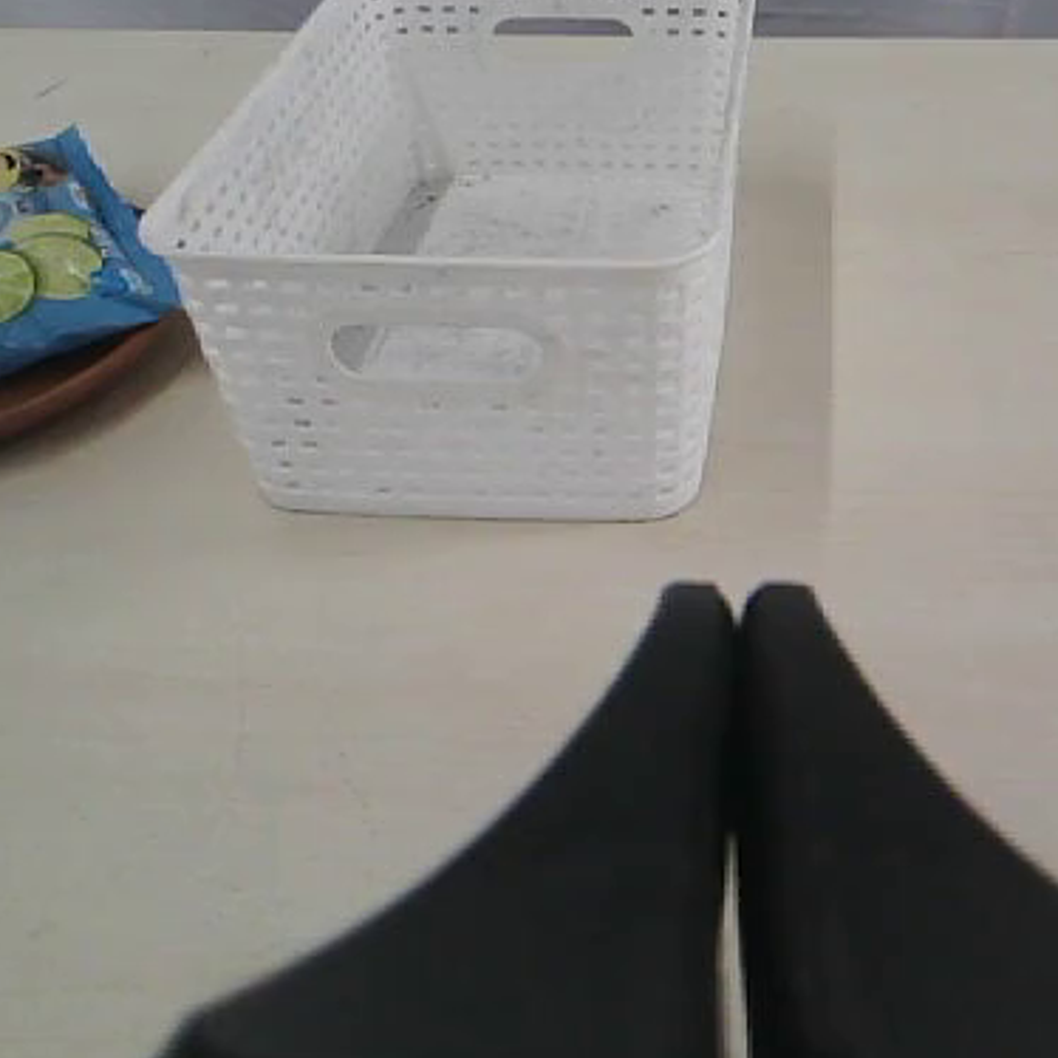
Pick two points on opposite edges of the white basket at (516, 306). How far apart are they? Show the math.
Real size ≈ 14.6 cm
Opposite edges: (145, 223), (728, 241)
Apparent size = √((728 - 145)² + (241 - 223)²) = 583 px
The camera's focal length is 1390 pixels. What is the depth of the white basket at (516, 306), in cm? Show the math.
Distance from the camera = focal length · real size / apparent size = 1390 · 14.6 / 583 = 34.8 cm
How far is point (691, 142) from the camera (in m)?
0.543
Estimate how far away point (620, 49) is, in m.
0.526
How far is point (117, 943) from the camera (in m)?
0.291
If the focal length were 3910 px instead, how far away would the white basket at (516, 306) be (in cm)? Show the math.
Distance from the camera = focal length · real size / apparent size = 3910 · 14.6 / 583 = 97.9 cm
